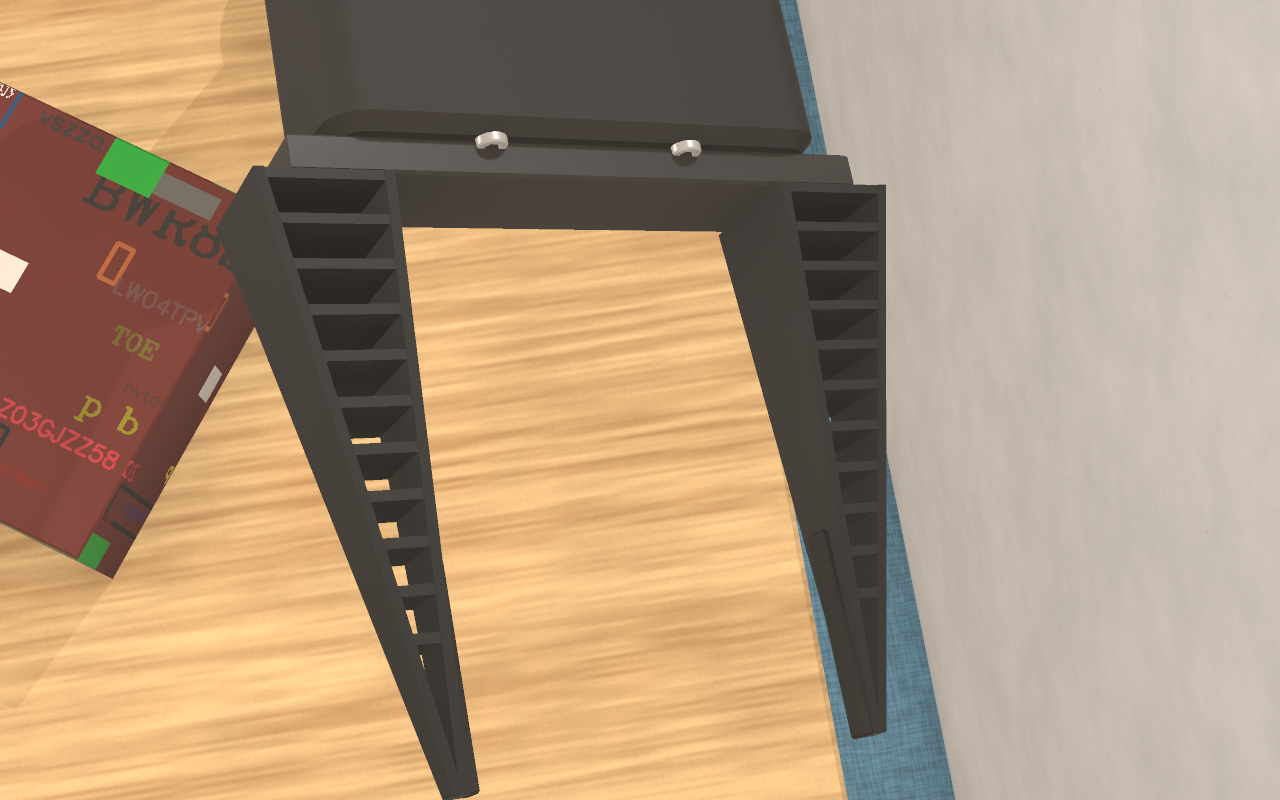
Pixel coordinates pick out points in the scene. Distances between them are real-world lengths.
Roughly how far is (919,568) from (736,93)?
958 millimetres

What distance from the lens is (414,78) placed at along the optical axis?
0.861ft

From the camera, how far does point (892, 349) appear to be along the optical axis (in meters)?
1.196

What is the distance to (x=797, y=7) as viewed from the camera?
4.447 feet

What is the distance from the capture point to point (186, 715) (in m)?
0.588

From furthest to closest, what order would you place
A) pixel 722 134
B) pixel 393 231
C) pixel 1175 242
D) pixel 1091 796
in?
1. pixel 1091 796
2. pixel 1175 242
3. pixel 722 134
4. pixel 393 231

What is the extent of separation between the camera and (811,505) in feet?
0.939

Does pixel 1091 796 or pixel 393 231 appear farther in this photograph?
pixel 1091 796

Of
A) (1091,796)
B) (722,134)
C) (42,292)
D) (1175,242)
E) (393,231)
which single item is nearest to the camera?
(393,231)

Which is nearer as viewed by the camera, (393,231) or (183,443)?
(393,231)

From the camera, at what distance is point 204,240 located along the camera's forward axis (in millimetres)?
583

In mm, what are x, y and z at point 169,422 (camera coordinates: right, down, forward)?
(-154, 7, 581)

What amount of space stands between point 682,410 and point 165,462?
17.6 cm

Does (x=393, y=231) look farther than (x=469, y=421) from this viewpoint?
No

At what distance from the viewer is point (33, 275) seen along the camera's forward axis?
57.9 cm

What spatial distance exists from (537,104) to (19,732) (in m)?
0.398

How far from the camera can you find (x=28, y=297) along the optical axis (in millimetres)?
577

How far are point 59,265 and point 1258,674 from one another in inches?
17.37

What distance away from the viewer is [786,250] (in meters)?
0.290

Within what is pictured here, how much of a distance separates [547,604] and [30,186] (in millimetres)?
221

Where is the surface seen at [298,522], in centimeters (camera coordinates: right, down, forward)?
(-11.6, 4.2, 60.4)

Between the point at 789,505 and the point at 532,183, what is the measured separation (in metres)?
0.350

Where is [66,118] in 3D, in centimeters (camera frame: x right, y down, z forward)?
(-19.2, -9.4, 59.3)
